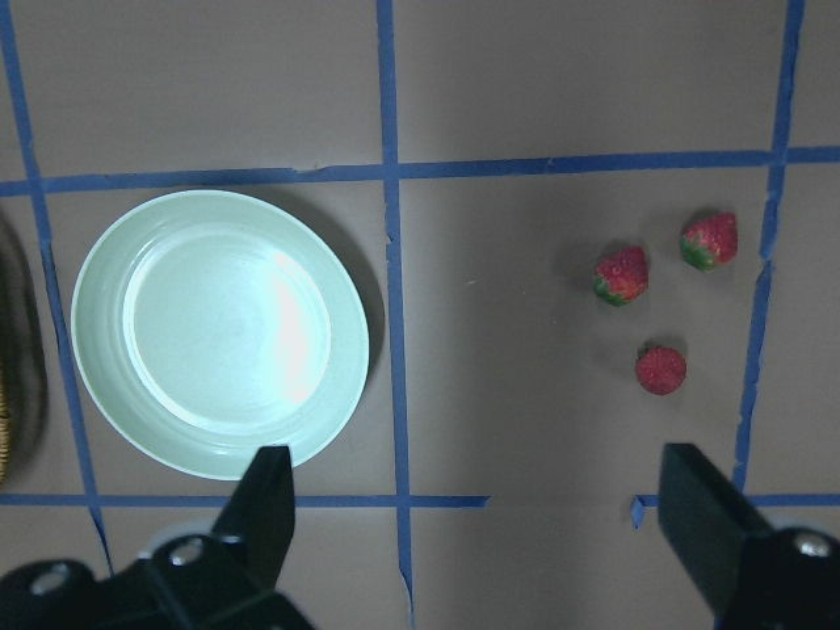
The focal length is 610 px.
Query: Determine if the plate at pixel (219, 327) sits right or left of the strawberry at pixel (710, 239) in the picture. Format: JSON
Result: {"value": "left"}
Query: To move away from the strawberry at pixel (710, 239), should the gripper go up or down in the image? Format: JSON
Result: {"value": "down"}
